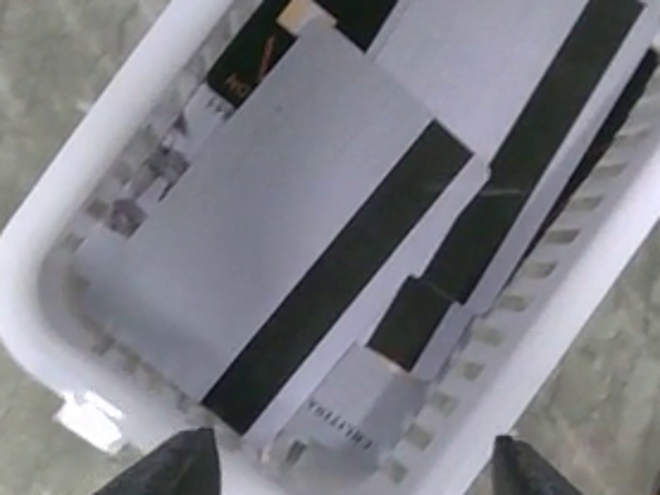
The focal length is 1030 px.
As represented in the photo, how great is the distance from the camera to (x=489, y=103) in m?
0.245

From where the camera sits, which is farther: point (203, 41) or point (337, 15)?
point (337, 15)

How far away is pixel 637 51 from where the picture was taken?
0.252 metres

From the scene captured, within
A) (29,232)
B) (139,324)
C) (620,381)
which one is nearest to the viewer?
(29,232)

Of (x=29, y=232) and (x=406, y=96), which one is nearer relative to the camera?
(x=29, y=232)

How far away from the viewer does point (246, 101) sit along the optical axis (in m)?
0.240

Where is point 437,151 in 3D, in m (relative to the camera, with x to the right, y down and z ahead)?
(0.025, -0.022, 0.243)

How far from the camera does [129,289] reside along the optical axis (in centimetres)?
23.3

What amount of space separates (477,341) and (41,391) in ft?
0.335

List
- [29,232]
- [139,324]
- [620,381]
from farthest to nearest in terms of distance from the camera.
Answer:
[620,381], [139,324], [29,232]

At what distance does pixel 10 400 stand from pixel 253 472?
6.3 centimetres

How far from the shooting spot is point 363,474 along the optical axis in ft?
0.773

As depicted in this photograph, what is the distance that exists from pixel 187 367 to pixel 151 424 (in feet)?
0.054

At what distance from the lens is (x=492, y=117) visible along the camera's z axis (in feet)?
0.804

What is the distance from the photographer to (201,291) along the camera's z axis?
0.770 ft

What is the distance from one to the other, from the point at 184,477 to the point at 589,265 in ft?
0.406

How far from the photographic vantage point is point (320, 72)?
24.2 centimetres

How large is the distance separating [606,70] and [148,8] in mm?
110

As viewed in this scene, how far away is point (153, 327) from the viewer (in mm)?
233

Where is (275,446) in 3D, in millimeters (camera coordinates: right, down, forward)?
(-13, 46, 237)

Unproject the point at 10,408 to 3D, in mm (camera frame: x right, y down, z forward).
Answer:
(-74, 38, 241)

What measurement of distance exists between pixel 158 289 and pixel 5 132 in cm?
5.2

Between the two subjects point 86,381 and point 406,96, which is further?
point 406,96
